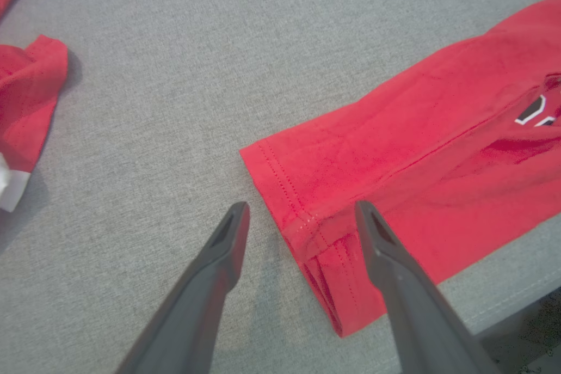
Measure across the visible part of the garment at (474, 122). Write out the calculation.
Physical span ≈ 13.1 cm
Edges: (439, 51), (529, 229)
Span in pixels = √((529 − 439)² + (229 − 51)²) = 199 px
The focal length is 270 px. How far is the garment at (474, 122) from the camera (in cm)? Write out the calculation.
Depth = focal length × physical span ÷ span in pixels = 270 × 13.1 ÷ 199 = 17.8 cm
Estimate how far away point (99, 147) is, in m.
0.17
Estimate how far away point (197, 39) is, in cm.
19.1
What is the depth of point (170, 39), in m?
0.19
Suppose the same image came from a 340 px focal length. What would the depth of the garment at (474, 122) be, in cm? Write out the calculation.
Depth = focal length × physical span ÷ span in pixels = 340 × 13.1 ÷ 199 = 22.4 cm
